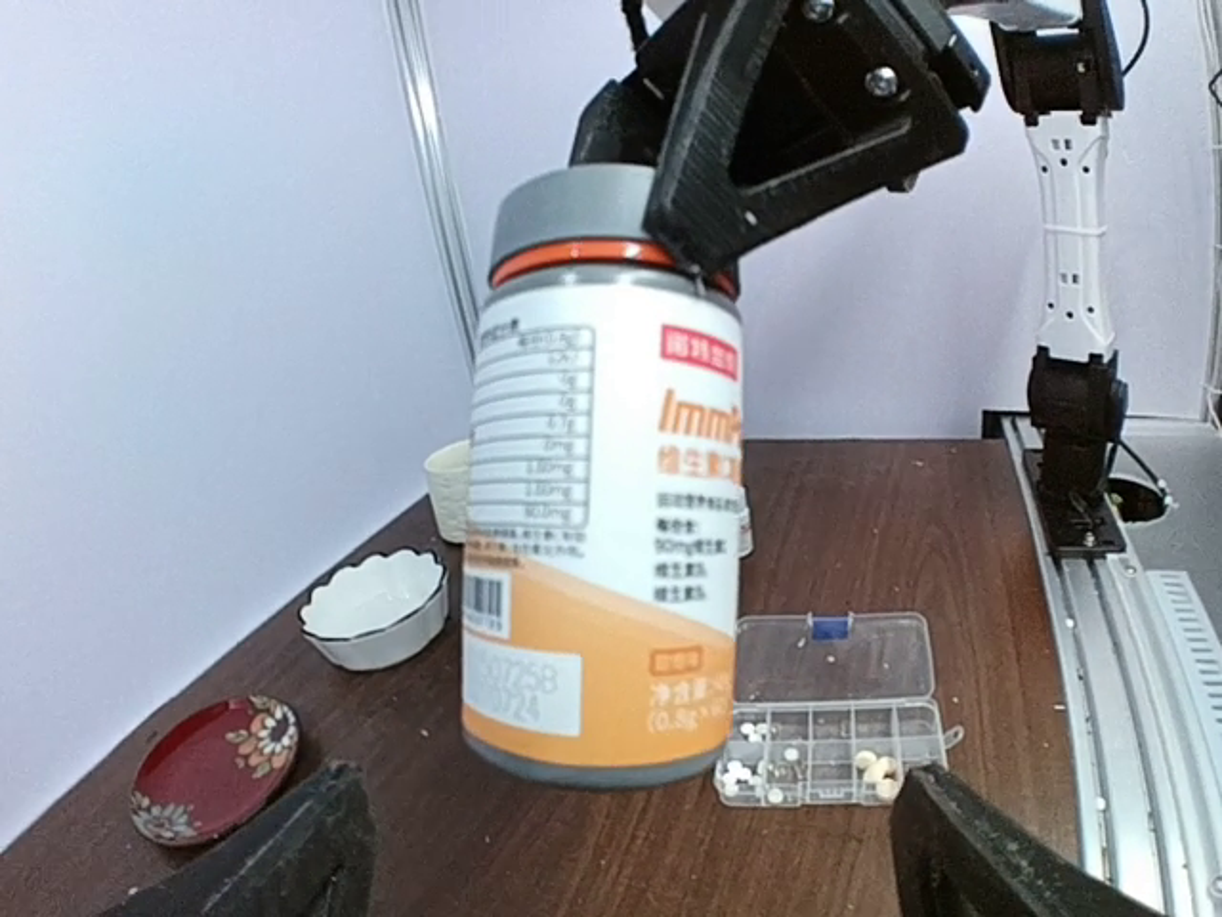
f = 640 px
[INFO] the bottle physical width (centimeters): 4.5
